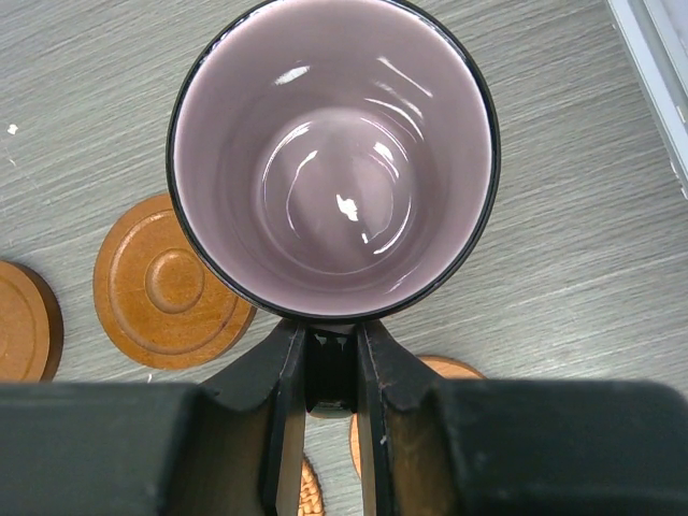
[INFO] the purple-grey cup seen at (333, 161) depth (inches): 6
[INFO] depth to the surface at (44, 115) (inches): 12
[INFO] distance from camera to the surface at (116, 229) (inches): 10
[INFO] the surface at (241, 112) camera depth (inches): 5
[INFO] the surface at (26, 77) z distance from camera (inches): 12
